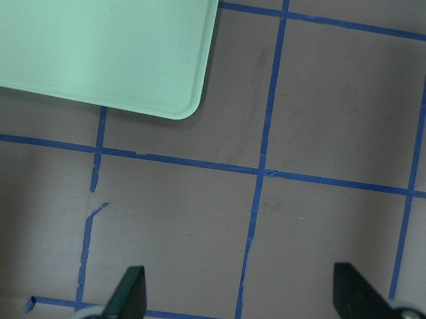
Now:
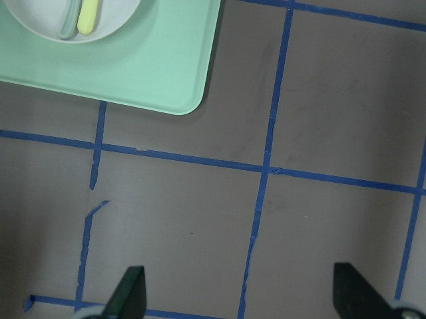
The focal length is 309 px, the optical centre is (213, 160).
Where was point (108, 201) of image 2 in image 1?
[108, 204]
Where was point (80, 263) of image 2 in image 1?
[81, 264]
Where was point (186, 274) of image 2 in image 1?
[184, 274]
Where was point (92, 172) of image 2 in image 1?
[93, 175]
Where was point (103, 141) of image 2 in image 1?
[103, 145]
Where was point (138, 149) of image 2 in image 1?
[137, 153]
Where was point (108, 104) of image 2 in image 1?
[108, 109]
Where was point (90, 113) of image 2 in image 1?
[90, 118]
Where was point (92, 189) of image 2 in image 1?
[92, 191]
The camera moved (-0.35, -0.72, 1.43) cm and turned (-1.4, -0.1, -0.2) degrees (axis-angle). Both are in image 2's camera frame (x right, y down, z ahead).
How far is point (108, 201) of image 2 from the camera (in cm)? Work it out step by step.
Same point in image 1: (108, 204)
Lens distortion: small
With the camera's turn undone = (108, 204) rotated by (1.4, 0.1, 0.2) degrees = (109, 196)
Disparity in y = 196 − 201 = -5 px, too small to triangulate
Estimated depth ≈ 44.7 cm
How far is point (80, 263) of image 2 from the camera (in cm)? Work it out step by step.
Same point in image 1: (81, 264)
Lens distortion: small
With the camera's turn undone = (81, 264) rotated by (1.4, 0.1, 0.2) degrees = (82, 255)
Disparity in y = 255 − 263 = -8 px, too small to triangulate
Estimated depth ≈ 45.2 cm
